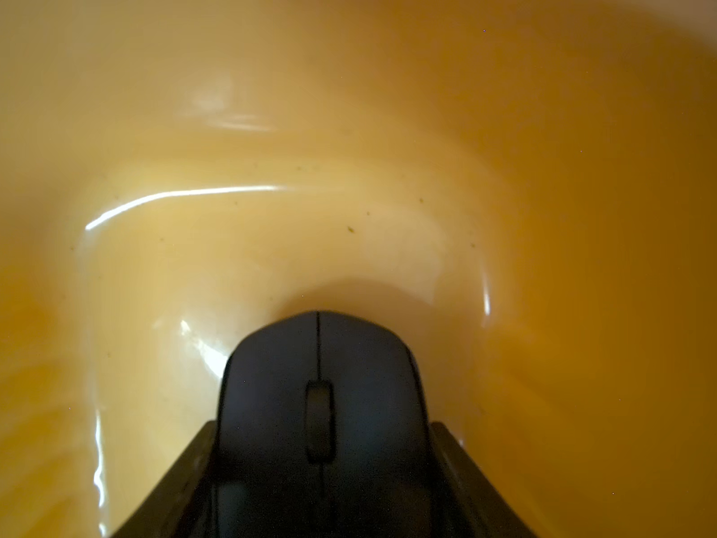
| foreground pick, the black mouse located at [318, 371] vs the point at [426, 330] | The black mouse located at [318, 371] |
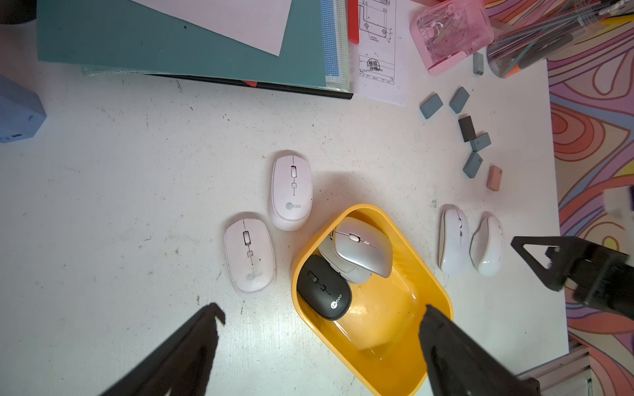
| foreground pick, the point at [62, 271] vs the yellow storage box located at [387, 329] | The point at [62, 271] |
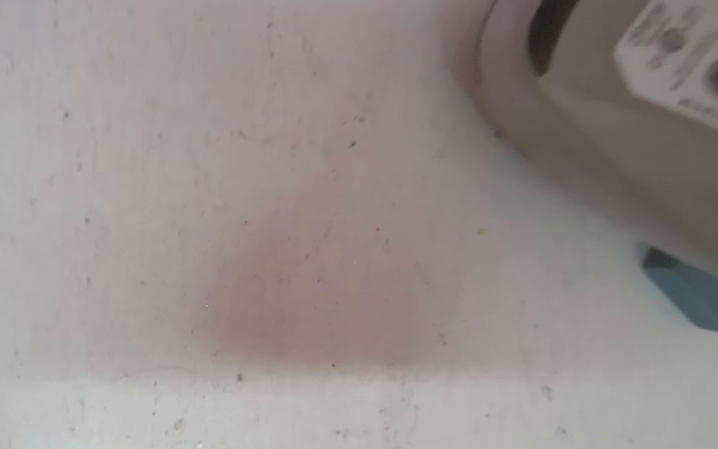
| foreground pick, the point at [238, 442] vs the point at [610, 292] | The point at [238, 442] |
